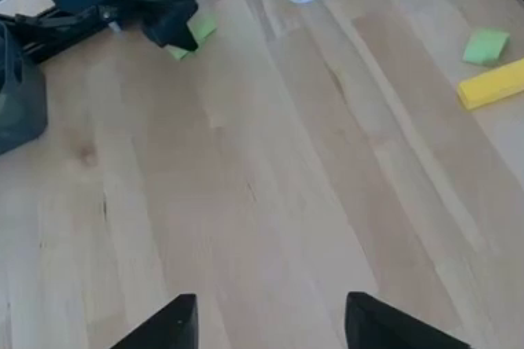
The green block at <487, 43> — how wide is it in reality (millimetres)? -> Around 32mm across.
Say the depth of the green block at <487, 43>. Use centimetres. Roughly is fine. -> That's 42cm.
